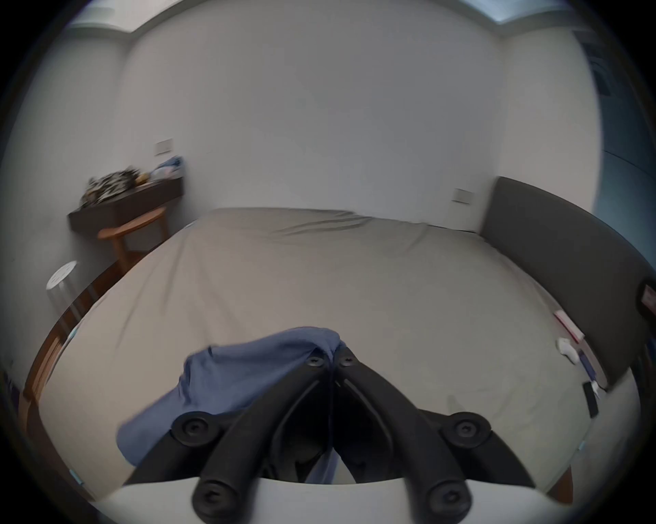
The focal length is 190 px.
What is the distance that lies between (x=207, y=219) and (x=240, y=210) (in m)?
0.220

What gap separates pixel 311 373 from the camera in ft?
0.262

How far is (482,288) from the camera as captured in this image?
0.618 meters

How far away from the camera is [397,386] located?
0.315m

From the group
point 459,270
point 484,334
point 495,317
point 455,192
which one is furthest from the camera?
point 455,192

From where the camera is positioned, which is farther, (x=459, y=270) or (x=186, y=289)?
(x=459, y=270)

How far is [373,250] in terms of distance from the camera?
80.1 cm

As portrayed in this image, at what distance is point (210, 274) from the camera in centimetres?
55.9

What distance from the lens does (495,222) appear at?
1.047 metres

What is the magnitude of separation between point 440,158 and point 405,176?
29.0 centimetres

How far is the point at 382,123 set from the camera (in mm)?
926

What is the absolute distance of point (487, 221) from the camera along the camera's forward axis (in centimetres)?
112.9

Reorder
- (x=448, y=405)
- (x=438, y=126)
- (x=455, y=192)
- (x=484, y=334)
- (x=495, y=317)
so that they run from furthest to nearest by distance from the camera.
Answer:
(x=455, y=192)
(x=438, y=126)
(x=495, y=317)
(x=484, y=334)
(x=448, y=405)

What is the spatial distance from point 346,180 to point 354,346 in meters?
0.996

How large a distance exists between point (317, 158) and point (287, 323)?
977 mm

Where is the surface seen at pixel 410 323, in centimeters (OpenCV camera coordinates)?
(21.4, 15.9, 46.4)

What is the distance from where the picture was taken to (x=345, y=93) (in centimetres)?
83.8

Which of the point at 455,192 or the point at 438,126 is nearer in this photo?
the point at 438,126

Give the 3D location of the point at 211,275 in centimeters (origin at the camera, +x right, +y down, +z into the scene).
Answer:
(-37.7, 4.1, 55.7)

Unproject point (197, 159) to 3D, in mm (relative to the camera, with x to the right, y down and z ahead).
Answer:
(-881, -695, 1000)

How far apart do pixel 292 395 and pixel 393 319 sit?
458mm

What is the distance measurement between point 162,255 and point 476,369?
3.687 ft

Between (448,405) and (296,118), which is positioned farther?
(296,118)
